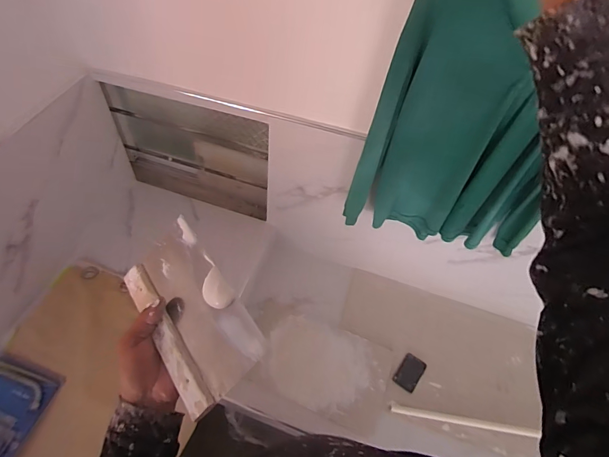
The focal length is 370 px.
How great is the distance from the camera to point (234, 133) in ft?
4.507

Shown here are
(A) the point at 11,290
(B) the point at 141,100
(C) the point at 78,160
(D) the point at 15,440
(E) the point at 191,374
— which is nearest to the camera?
(E) the point at 191,374

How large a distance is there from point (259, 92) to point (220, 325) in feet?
3.124

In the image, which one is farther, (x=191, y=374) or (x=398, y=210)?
(x=398, y=210)

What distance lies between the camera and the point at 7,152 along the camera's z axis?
2.984 ft

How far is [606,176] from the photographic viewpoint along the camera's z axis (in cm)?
25.1

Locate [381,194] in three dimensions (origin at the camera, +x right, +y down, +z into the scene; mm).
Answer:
(215, -95, 1064)

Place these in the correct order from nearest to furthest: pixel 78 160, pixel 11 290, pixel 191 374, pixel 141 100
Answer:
pixel 191 374
pixel 11 290
pixel 78 160
pixel 141 100

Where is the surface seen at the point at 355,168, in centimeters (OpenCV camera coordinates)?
(14.3, -16.8, 106.2)

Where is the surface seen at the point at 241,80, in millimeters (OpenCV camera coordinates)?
(-203, -472, 1173)

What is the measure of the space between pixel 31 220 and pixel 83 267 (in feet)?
1.042

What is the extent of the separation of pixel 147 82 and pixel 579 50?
1.194m

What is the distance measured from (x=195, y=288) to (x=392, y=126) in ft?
2.082

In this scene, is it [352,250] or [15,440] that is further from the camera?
[352,250]

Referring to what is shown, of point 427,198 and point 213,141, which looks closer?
point 427,198

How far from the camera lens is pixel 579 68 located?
0.815 feet

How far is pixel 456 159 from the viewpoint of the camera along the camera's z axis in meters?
0.925

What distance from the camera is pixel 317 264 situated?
58.01 inches

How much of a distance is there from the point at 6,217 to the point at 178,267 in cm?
85.6

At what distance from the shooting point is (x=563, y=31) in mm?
246

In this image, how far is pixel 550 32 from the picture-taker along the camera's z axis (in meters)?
0.252

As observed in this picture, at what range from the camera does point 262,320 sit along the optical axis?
1.354 meters

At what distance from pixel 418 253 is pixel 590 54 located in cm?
114.2
